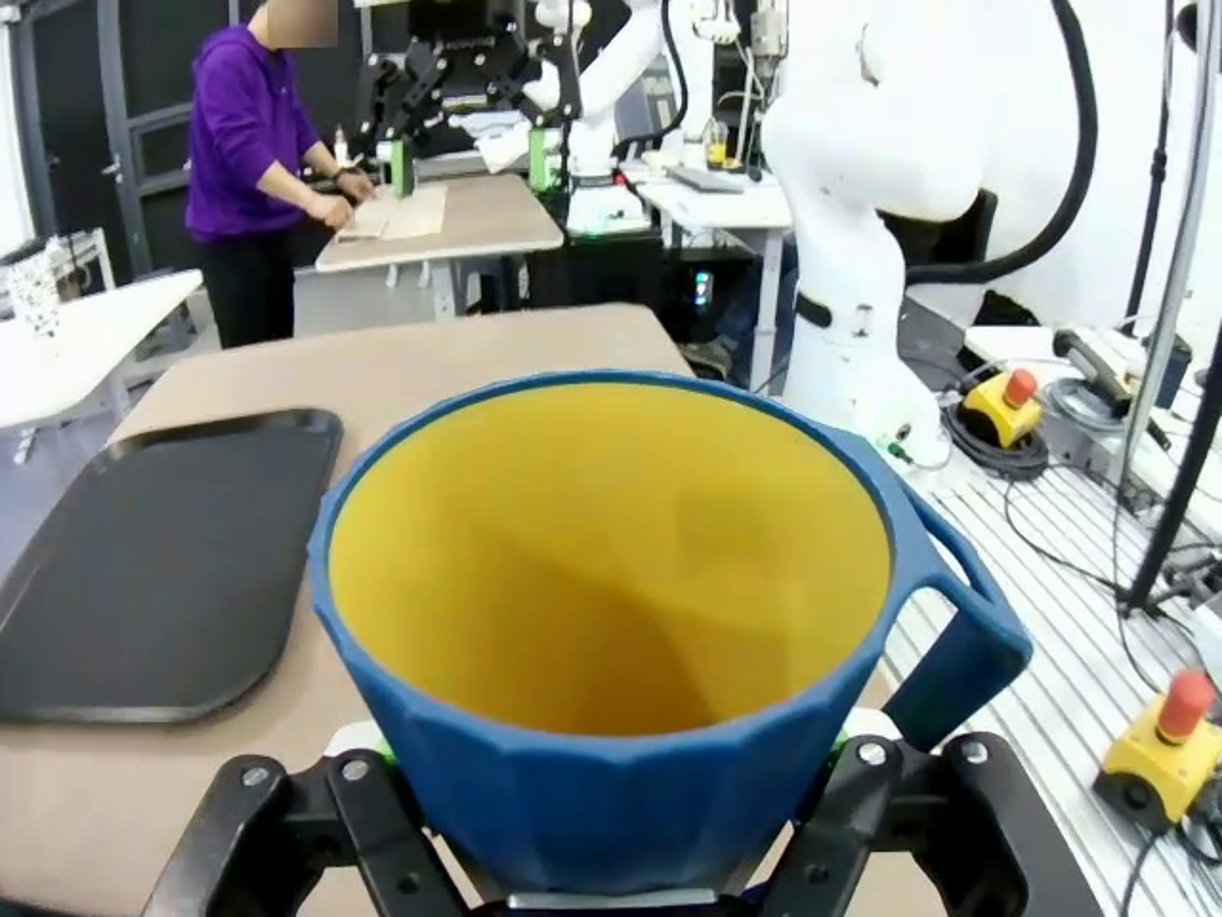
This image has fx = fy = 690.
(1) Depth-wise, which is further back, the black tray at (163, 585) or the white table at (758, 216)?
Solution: white table
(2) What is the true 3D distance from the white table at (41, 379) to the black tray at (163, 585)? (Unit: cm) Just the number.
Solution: 67.3
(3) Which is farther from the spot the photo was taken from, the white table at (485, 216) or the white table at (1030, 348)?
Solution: white table at (485, 216)
